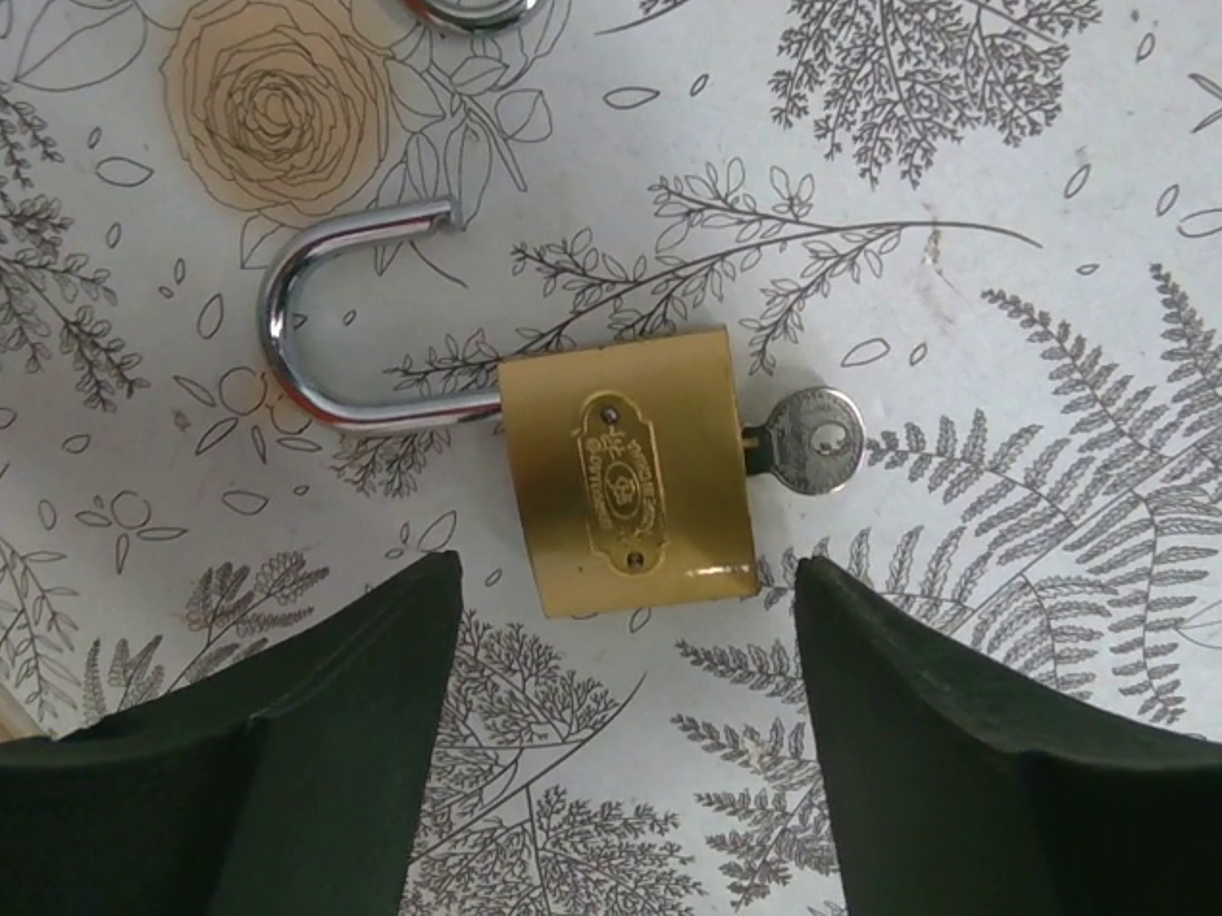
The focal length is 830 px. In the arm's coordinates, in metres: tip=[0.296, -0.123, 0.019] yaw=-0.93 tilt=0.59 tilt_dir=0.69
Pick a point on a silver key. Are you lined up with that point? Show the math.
Silver key: pixel (803, 445)
Going straight down, the gripper lands at: (628, 567)
Gap right in the image ≈ 0.030 m
Gap up in the image ≈ 0.022 m
Image right, in the arm's axes = (cos(yaw), sin(yaw)) = (cos(-0.93), sin(-0.93)) = (0.598, -0.802)
Image up, in the arm's axes = (-sin(yaw), cos(yaw)) = (0.802, 0.598)
Move = gap right × image right + gap up × image up = 0.030 × (0.598, -0.802) + 0.022 × (0.802, 0.598) = (0.036, -0.011) m
New position = tip + move = (0.296, -0.123) + (0.036, -0.011) = (0.332, -0.134) m
Length of the move = √(0.036² + (-0.011)²) = 0.038 m
Lined up (within 0.02 m)? 0.038 ≥ 0.02, so no
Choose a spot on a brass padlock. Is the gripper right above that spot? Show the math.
Brass padlock: pixel (634, 455)
Going straight down, the gripper lands at: (628, 567)
Gap right in the image ≈ 0.001 m
Gap up in the image ≈ 0.023 m
Image right, in the arm's axes = (cos(yaw), sin(yaw)) = (cos(-0.93), sin(-0.93)) = (0.598, -0.802)
Image up, in the arm's axes = (-sin(yaw), cos(yaw)) = (0.802, 0.598)
Move = gap right × image right + gap up × image up = 0.001 × (0.598, -0.802) + 0.023 × (0.802, 0.598) = (0.019, 0.013) m
New position = tip + move = (0.296, -0.123) + (0.019, 0.013) = (0.315, -0.110) m
Length of the move = √(0.019² + 0.013²) = 0.023 m
Lined up (within 0.02 m)? 0.023 ≥ 0.02, so no
